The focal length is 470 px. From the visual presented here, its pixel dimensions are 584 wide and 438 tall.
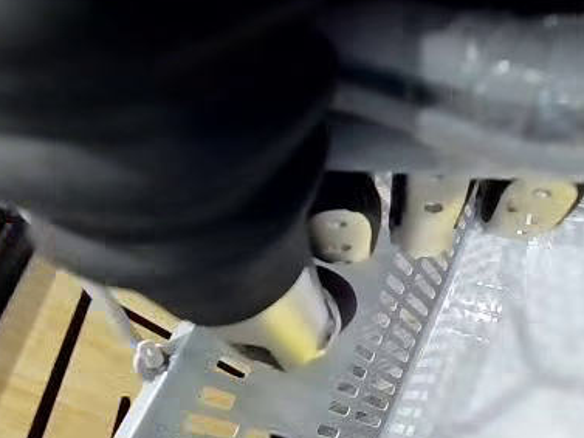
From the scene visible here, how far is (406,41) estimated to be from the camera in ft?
0.215

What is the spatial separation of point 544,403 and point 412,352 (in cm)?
9.3

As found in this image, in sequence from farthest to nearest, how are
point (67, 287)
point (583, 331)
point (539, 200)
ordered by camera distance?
point (67, 287) > point (583, 331) > point (539, 200)

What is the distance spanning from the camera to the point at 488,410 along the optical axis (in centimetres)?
28.3

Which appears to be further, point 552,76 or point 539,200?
point 539,200

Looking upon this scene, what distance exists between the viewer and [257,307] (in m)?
0.085

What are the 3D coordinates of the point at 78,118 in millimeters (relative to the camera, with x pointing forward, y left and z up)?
(57, 24, 11)

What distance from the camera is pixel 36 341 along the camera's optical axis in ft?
2.068

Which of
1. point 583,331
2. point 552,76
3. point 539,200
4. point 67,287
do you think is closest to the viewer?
point 552,76

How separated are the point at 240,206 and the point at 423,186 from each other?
0.039m

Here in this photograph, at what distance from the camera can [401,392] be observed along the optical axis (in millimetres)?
319

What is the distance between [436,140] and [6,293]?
27.34 inches

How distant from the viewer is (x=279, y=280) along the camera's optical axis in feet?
0.268

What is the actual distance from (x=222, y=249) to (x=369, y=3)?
1.60 inches

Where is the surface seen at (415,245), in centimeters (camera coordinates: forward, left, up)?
(10.9, -3.0, -0.6)

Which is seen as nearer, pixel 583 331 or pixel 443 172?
pixel 443 172

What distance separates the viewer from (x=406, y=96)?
6.7 centimetres

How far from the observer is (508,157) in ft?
0.208

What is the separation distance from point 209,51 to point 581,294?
1.037ft

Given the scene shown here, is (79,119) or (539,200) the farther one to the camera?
(539,200)

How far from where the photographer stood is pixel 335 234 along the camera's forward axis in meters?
0.100

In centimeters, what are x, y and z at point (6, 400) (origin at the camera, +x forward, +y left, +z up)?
(55.8, 32.9, -21.2)

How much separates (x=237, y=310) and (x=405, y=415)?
270 mm
